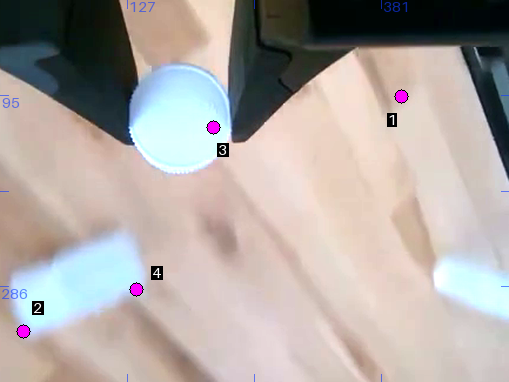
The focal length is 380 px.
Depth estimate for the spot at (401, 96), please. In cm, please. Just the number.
29.9
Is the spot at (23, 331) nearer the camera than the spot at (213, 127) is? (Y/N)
N
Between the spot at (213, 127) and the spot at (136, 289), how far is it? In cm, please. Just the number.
16.2
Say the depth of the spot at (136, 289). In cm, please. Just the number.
22.4
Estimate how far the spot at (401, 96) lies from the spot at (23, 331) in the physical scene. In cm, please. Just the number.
29.9
